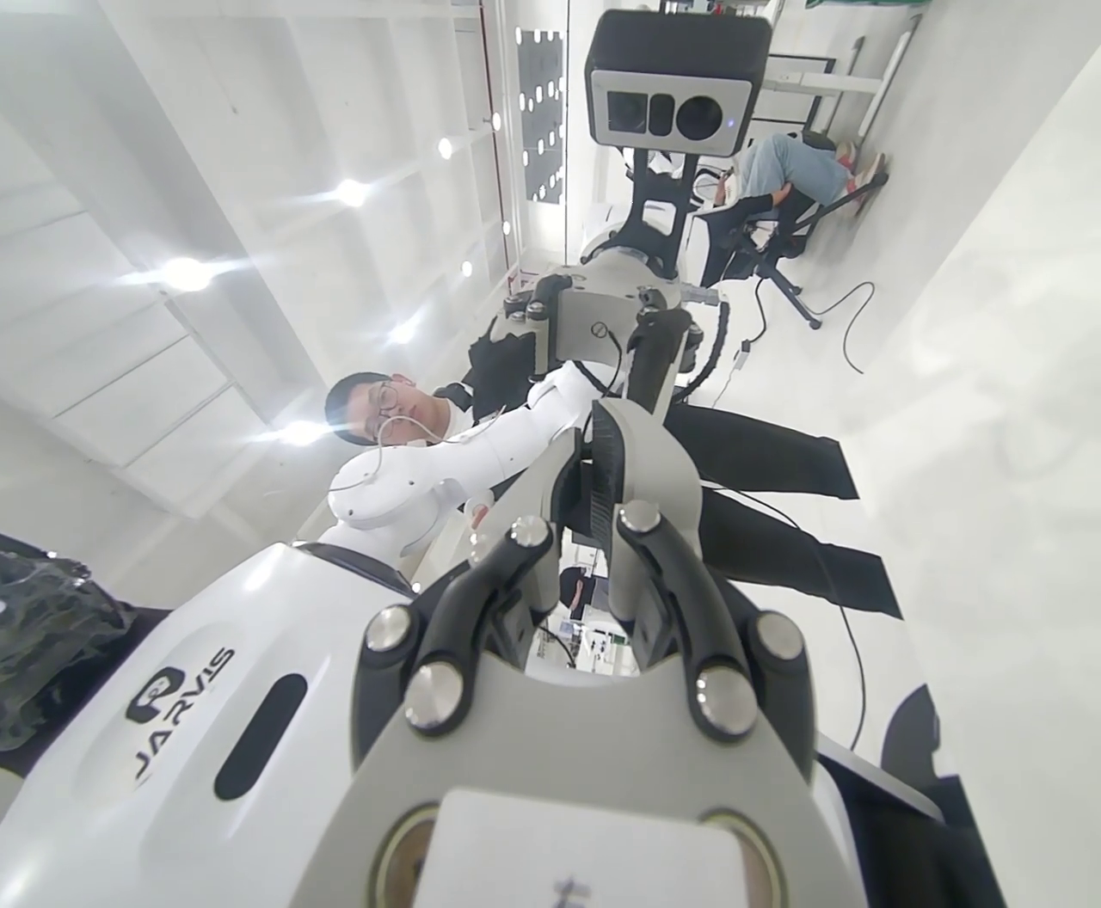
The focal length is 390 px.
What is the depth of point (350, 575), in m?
0.36
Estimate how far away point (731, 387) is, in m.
3.49
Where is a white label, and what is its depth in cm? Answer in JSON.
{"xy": [499, 849], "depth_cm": 4.4}
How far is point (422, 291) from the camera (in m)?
4.94
